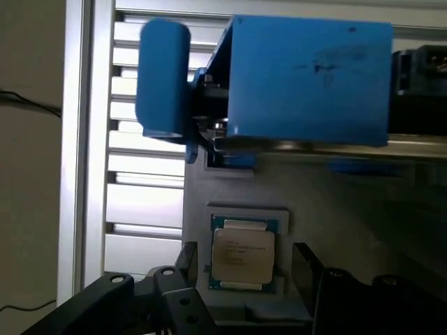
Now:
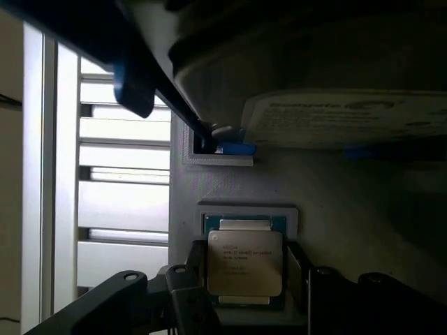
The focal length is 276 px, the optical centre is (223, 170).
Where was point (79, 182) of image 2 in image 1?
[108, 185]
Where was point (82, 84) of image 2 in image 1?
[112, 103]
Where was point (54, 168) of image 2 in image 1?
[87, 173]
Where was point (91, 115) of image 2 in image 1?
[117, 129]
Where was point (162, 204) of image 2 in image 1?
[177, 205]
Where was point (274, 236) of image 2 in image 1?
[268, 235]
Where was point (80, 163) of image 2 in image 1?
[109, 169]
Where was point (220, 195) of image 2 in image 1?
[226, 198]
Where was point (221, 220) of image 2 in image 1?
[225, 220]
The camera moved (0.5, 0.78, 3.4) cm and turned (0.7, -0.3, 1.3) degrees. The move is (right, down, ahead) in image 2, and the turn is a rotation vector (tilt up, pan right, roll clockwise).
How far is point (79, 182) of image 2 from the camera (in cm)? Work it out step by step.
In image 1: (108, 185)
Lens distortion: small
Corrected for the turn = (108, 185) rotated by (-0.7, 0.3, -1.3) degrees = (110, 191)
Parallax in x = 110 − 79 = 31 px
Pixels from centre = 110 − 223 = -113 px
Depth = (focal length × move right − pixels from centre × move ahead) / parallax = (276 × 0.5 − (-113) × 3.4) / 31 = (138 − (-384.2)) / 31 = 522.2 / 31 = 16.8 cm
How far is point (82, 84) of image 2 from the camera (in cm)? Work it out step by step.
In image 1: (112, 103)
Lens distortion: small
Corrected for the turn = (112, 103) rotated by (-0.7, 0.3, -1.3) degrees = (113, 109)
Parallax in x = 113 − 82 = 31 px
Pixels from centre = 113 − 223 = -110 px
Depth = (focal length × move right − pixels from centre × move ahead) / parallax = (276 × 0.5 − (-110) × 3.4) / 31 = (138 − (-374)) / 31 = 512 / 31 = 16.5 cm
